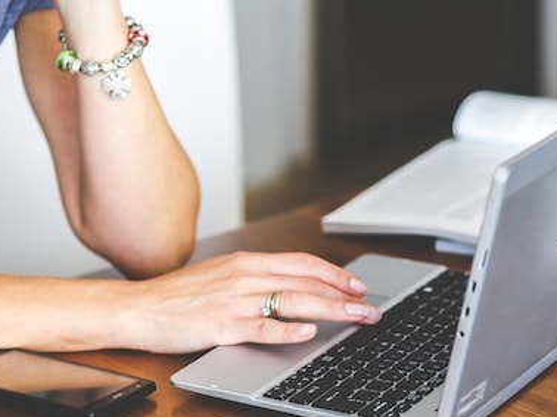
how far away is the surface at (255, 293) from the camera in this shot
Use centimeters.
117.3
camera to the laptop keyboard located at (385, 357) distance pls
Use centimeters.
112.4
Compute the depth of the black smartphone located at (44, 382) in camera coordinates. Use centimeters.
111.0
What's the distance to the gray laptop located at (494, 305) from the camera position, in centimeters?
101.7
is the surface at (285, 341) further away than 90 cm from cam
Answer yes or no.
yes
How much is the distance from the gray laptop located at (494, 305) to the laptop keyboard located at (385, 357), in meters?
0.122
